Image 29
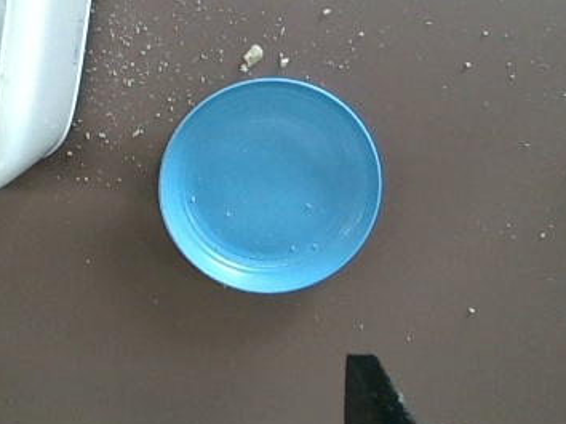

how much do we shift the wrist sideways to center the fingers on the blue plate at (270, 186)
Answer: 71 millimeters right
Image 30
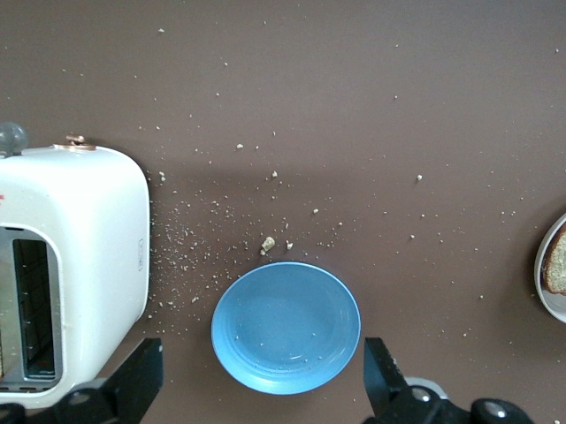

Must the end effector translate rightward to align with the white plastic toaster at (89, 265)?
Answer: No
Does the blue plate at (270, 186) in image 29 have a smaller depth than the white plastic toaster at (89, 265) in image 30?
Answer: No
